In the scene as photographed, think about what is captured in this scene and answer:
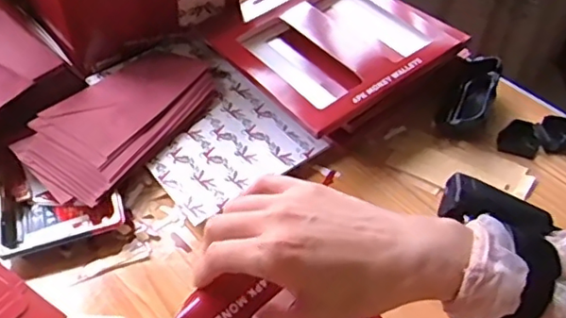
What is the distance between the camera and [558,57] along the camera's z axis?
186.5 cm

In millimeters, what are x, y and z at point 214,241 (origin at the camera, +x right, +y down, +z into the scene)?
(-42, 51, 365)

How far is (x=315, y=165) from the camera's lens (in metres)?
0.592

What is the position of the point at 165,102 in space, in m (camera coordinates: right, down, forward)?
(-0.125, -0.060, 0.622)

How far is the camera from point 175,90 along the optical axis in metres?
0.638

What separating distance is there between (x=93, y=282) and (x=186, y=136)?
0.177 metres

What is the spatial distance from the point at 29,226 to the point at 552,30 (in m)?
1.701

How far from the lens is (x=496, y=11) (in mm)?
1738

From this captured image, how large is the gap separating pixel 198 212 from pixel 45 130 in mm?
174

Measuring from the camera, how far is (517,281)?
0.333 metres

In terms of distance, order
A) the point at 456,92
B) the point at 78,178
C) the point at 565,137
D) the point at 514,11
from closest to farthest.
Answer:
the point at 78,178
the point at 565,137
the point at 456,92
the point at 514,11

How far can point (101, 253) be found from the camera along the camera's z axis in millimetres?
534

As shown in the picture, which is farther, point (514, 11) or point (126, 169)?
point (514, 11)

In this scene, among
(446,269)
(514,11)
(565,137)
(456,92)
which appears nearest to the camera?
(446,269)

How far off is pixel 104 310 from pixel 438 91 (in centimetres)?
43.2

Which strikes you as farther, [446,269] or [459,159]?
[459,159]

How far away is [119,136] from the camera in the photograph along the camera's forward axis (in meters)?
0.581

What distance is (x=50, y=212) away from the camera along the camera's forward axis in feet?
1.853

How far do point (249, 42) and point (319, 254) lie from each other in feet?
1.212

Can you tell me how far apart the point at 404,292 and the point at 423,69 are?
322 millimetres

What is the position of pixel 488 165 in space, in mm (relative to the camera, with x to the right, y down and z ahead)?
(204, 7, 591)

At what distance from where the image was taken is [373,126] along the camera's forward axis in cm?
63.4

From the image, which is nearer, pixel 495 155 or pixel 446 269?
pixel 446 269
